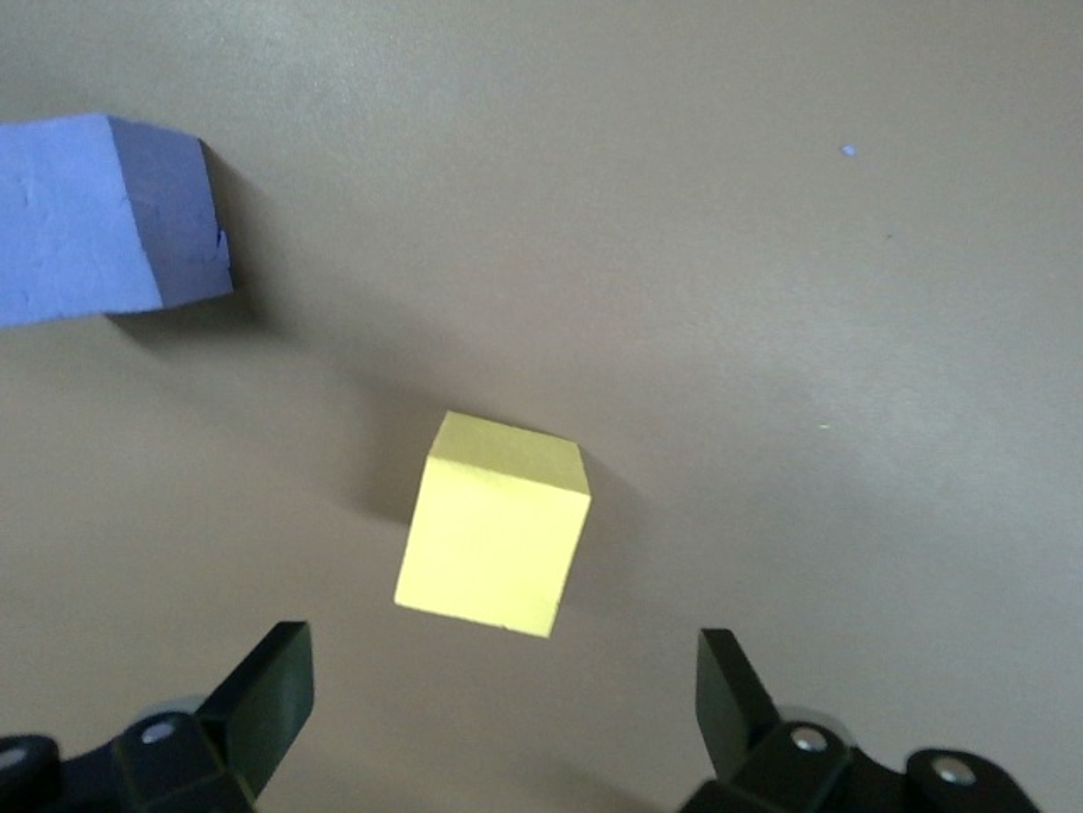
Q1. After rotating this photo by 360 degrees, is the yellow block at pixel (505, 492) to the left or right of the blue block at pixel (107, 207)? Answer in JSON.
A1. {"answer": "right"}

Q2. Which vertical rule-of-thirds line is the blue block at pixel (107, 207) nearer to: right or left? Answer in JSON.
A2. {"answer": "left"}

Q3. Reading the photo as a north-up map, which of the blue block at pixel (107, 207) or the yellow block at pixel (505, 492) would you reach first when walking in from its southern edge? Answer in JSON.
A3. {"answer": "the yellow block"}

